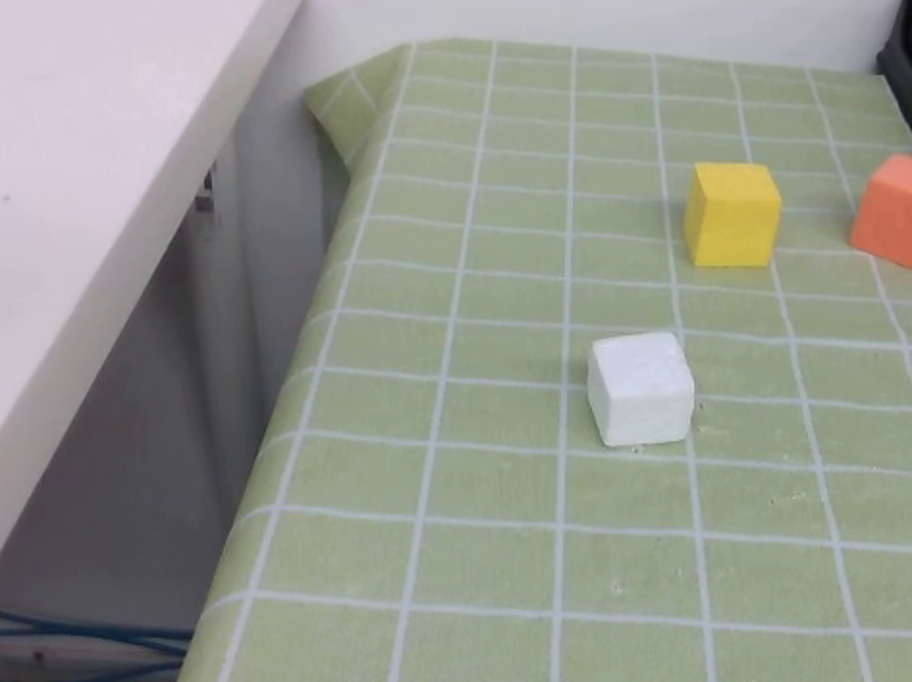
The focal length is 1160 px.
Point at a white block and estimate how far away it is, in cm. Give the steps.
Location: (643, 388)
Edge pixels: (635, 336), (646, 444)
Apparent span = √((646 − 635)² + (444 − 336)²) = 109 px
Real span ≈ 4.3 cm
Depth = focal length × real span ÷ apparent span = 1160 × 4.3 ÷ 109 = 45.8 cm
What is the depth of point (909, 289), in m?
0.57
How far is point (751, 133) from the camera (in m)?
0.70
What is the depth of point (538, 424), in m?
0.47
